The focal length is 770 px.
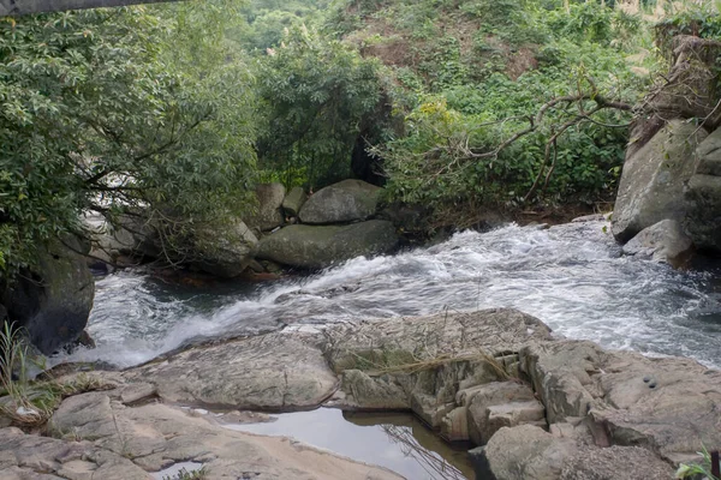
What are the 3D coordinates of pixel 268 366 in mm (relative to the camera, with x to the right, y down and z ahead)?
(-804, 1109, 6715)

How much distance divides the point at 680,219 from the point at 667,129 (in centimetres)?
128

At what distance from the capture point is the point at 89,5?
2.20 m

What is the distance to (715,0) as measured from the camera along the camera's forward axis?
9.96 meters

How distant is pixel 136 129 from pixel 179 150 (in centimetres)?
70

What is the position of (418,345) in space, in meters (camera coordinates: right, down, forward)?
(0.49, 0.89, 6.48)

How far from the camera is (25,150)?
22.0ft

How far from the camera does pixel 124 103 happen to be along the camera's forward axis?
749 cm

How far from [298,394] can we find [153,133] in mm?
3791

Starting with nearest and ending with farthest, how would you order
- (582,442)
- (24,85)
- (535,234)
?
(582,442) < (24,85) < (535,234)

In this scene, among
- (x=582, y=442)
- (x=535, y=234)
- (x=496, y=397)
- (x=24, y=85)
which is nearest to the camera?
(x=582, y=442)

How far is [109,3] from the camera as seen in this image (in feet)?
7.23

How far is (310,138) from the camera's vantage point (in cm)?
1425

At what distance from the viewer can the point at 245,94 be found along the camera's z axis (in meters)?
10.1

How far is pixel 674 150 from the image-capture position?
408 inches

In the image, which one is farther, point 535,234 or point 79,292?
point 535,234

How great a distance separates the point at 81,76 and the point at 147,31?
1.73m

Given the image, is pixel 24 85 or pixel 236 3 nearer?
pixel 24 85

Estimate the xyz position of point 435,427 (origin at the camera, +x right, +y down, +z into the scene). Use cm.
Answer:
(56, 139, 569)

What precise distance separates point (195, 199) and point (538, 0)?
14681mm

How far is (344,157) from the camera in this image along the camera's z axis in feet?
48.3

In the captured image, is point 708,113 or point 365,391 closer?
point 365,391

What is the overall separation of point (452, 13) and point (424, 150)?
7178 millimetres
